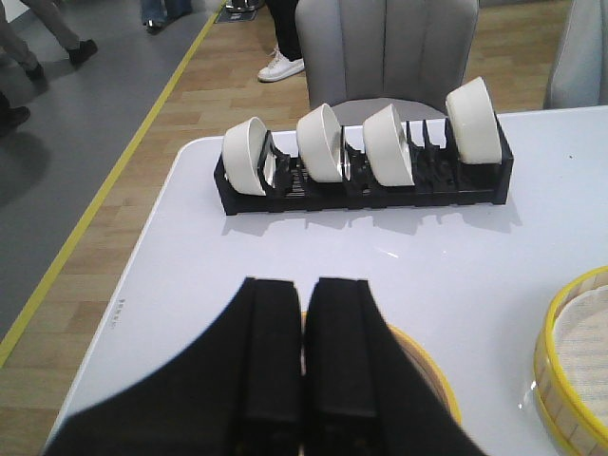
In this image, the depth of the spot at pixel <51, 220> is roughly 203.2 centimetres.
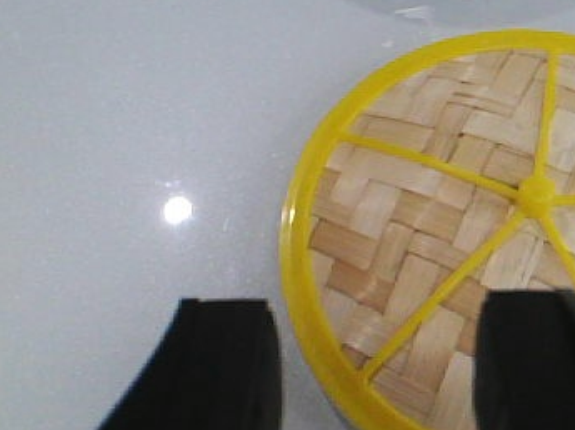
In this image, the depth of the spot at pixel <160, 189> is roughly 41.1 centimetres.
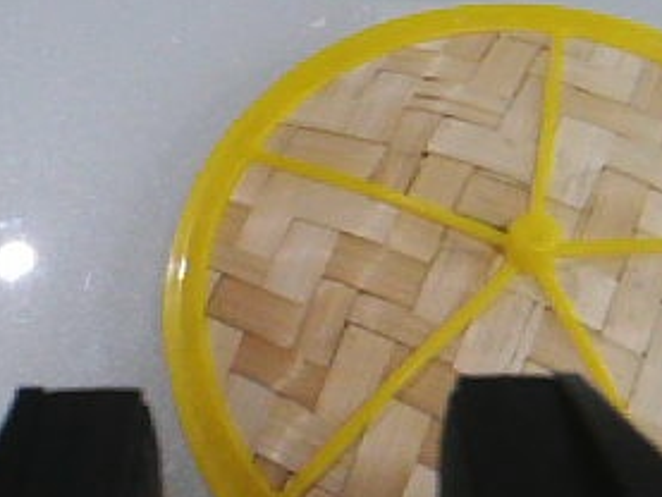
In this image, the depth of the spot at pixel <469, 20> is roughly 40.8 centimetres.
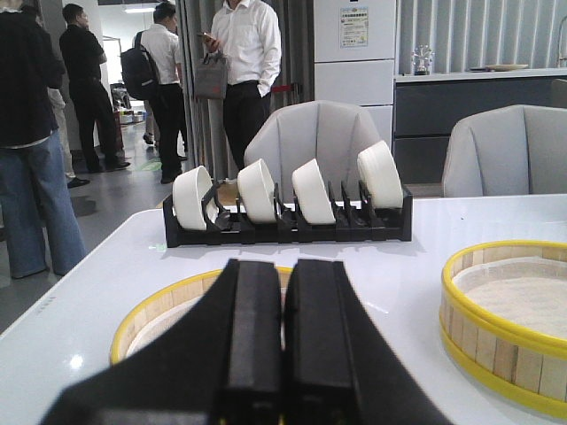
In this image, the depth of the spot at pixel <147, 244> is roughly 74.3 centimetres.
